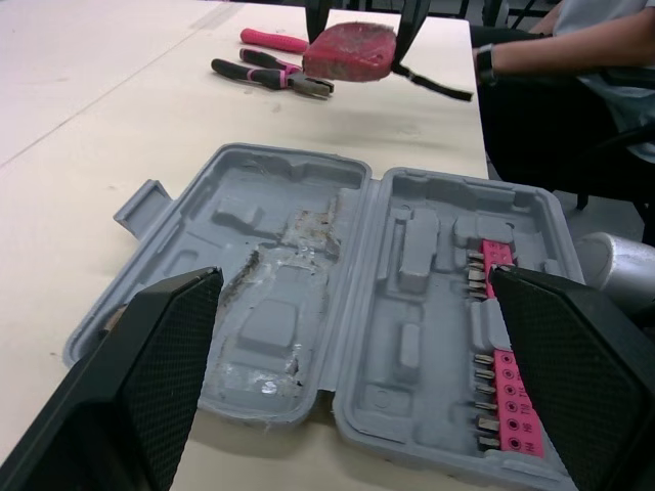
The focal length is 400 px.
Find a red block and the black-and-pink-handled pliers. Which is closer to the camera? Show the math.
Red block: pixel (353, 51), depth ≈ 25.8 cm
Black-and-pink-handled pliers: pixel (278, 76), depth ≈ 43.0 cm
Comparison: 25.8 < 43.0
Closer to the camera: red block
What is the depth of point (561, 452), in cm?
7.3
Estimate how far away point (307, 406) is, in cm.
17.0
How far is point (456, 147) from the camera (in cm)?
35.5
